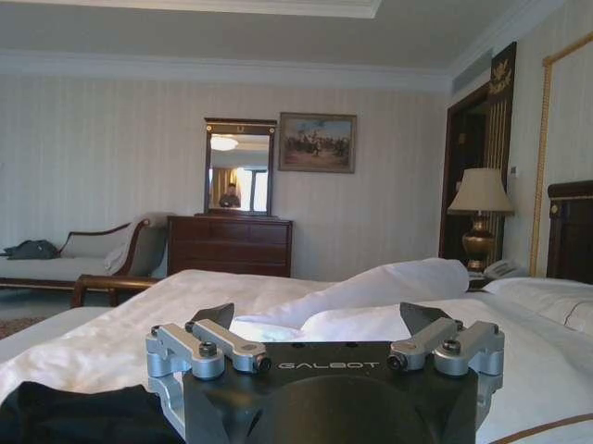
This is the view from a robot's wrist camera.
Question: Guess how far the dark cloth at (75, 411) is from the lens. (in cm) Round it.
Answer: 56 cm.

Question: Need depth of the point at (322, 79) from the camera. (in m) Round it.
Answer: 3.63 m.

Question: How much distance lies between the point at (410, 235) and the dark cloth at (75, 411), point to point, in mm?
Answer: 3495 mm.

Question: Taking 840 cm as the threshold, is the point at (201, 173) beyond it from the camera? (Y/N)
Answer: N.

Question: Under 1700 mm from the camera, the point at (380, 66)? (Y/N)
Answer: N.

